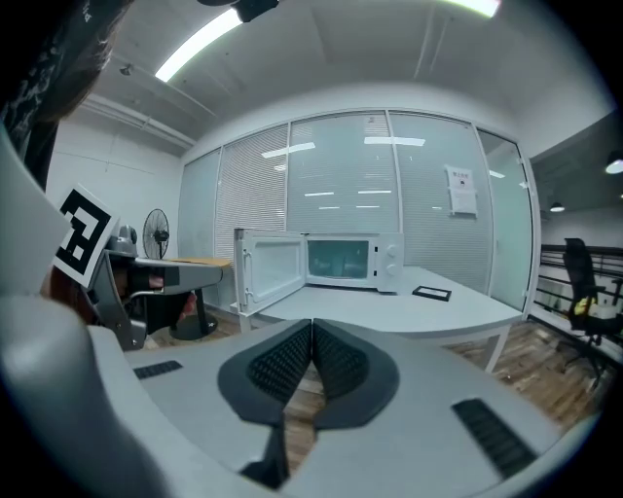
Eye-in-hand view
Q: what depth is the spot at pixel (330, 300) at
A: 52.5 cm.
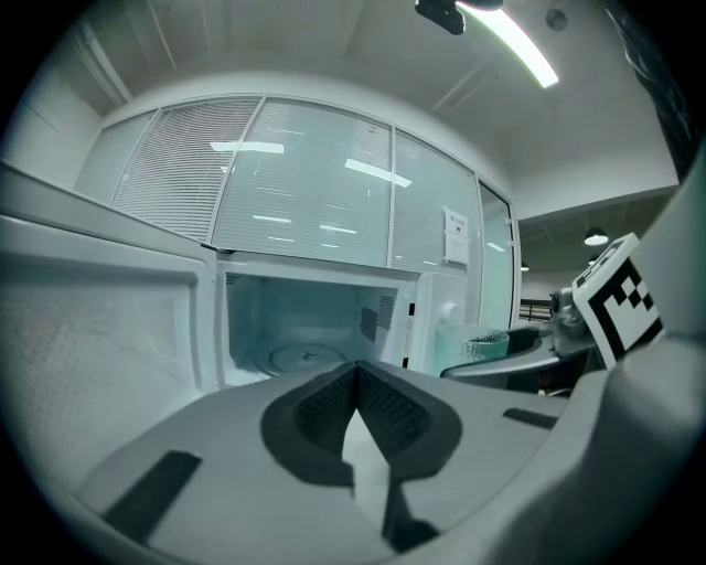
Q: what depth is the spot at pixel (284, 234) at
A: 86.1 cm.
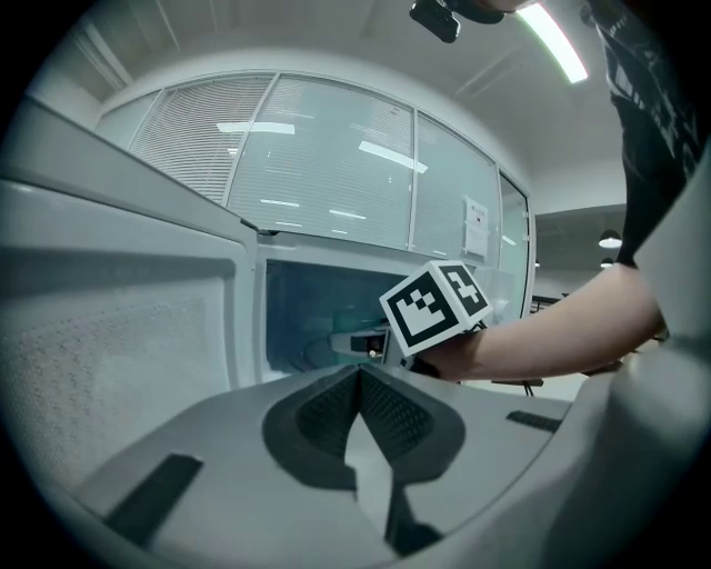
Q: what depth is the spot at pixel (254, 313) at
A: 17.4 cm.
